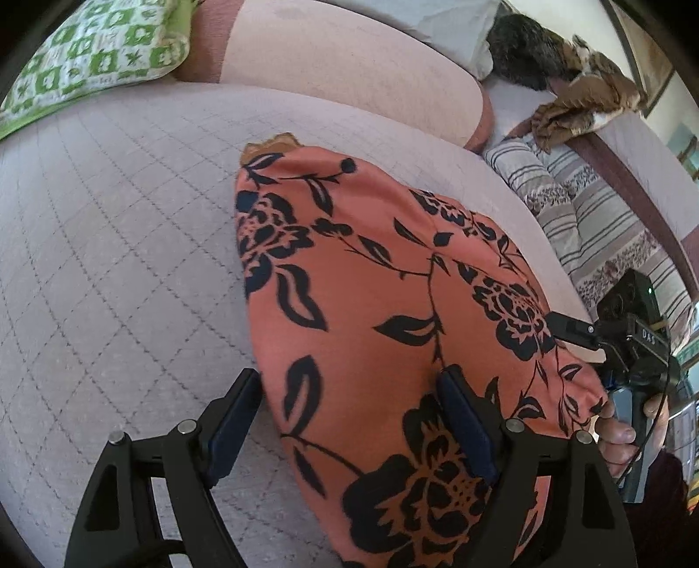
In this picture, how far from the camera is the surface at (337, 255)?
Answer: Approximately 130 mm
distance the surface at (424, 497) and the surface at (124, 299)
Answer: Approximately 173 mm
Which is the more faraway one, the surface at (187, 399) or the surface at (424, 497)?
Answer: The surface at (187, 399)
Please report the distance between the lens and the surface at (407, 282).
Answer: Approximately 138 mm
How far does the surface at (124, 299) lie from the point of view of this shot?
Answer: Approximately 110 mm
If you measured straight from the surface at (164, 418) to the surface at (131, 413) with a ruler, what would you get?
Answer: Approximately 18 mm
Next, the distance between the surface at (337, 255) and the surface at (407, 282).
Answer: Approximately 40 mm
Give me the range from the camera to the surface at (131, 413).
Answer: Approximately 88 mm
